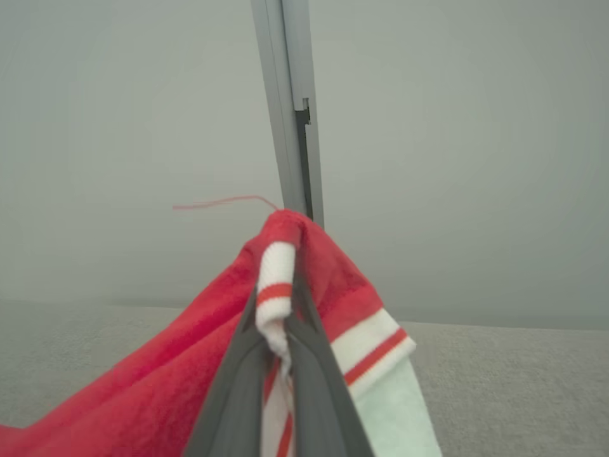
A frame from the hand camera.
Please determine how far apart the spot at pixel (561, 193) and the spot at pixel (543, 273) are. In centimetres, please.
~13.6 cm
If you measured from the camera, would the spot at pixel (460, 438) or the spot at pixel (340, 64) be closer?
the spot at pixel (460, 438)
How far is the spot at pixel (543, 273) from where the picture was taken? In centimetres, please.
~51.4 cm
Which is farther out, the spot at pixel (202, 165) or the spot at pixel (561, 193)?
the spot at pixel (202, 165)
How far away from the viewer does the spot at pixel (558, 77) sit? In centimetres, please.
~39.0 cm
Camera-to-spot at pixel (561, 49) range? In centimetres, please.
~37.7 cm
